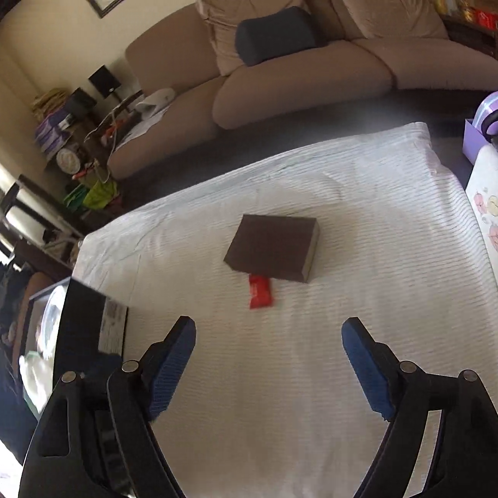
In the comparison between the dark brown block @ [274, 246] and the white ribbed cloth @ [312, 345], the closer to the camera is the white ribbed cloth.
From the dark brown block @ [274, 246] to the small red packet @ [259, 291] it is 5cm.
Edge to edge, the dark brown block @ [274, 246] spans 10cm.
